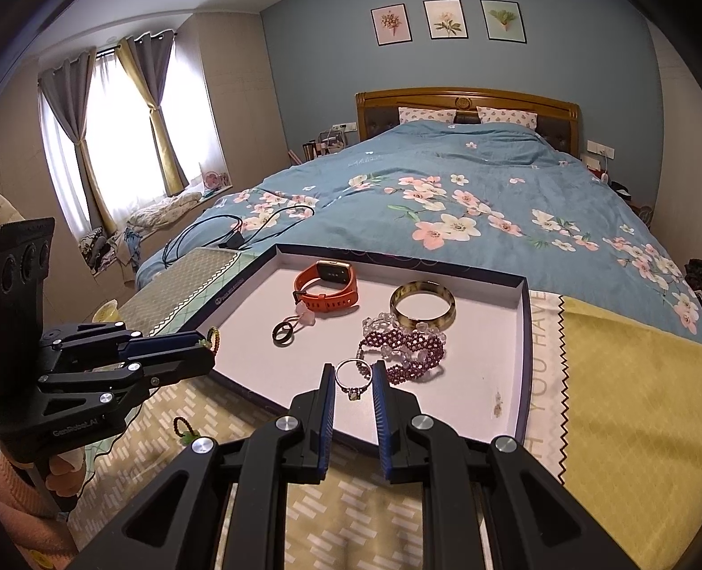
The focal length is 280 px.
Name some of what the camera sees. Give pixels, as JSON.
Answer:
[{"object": "beaded bracelet", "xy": [402, 348]}, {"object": "thin silver ring", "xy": [353, 378]}]

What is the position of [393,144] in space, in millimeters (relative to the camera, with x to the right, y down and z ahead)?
(249, -839, 1469)

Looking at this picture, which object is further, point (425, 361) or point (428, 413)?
point (425, 361)

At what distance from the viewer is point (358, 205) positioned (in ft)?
1.995

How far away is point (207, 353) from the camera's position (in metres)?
0.141

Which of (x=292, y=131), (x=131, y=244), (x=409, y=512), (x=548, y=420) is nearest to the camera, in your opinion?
(x=409, y=512)

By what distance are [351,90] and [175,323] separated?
2.490 meters

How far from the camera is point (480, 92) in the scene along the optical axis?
1481 mm

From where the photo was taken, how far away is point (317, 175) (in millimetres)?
1151

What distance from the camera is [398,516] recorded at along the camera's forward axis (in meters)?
0.115

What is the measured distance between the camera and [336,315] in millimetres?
263

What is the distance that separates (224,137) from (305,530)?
8.706 feet

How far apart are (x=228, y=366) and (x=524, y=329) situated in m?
0.261

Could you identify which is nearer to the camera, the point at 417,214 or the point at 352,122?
the point at 417,214

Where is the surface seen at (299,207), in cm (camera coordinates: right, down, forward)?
(-17.1, -25.7, 87.9)

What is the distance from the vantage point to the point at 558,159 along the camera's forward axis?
1106 mm

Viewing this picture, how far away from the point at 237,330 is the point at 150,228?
2046 mm

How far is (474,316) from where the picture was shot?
0.771ft
